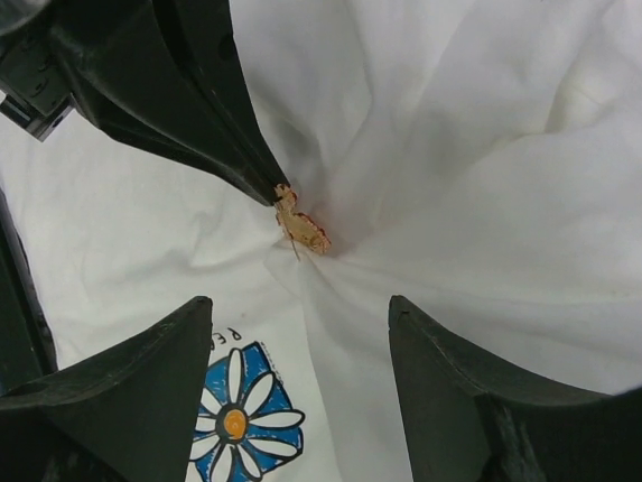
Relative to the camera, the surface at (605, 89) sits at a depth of 17.3 cm.
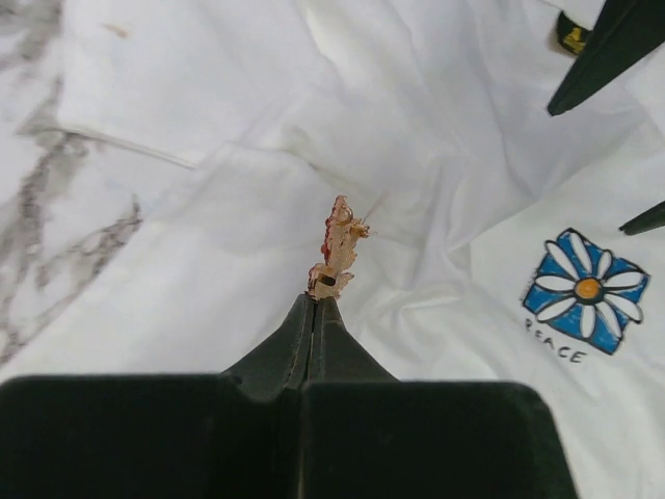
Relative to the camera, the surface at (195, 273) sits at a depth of 23.6 cm.
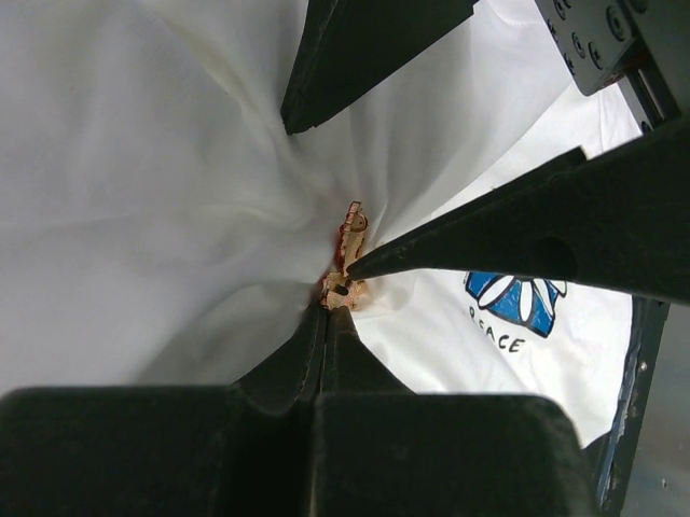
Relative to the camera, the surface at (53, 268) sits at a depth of 10.0 cm.
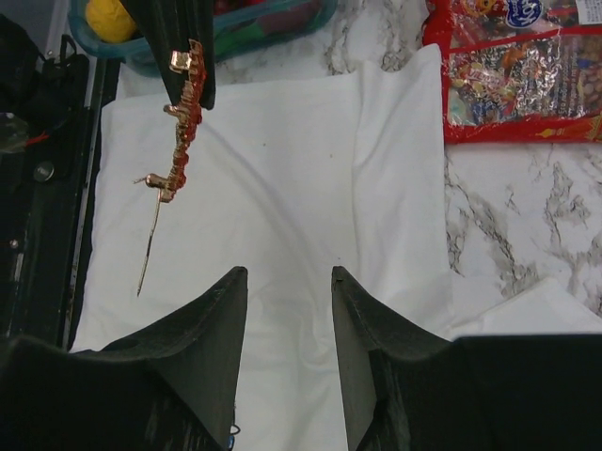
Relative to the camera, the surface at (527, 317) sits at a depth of 35.2 cm.
